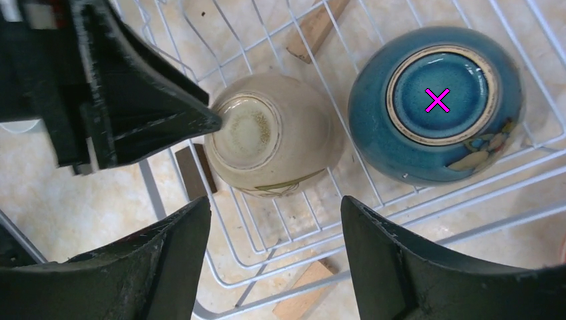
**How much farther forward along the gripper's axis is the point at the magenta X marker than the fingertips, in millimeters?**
Approximately 60 millimeters

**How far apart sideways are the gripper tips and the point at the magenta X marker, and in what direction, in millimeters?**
98 millimeters right

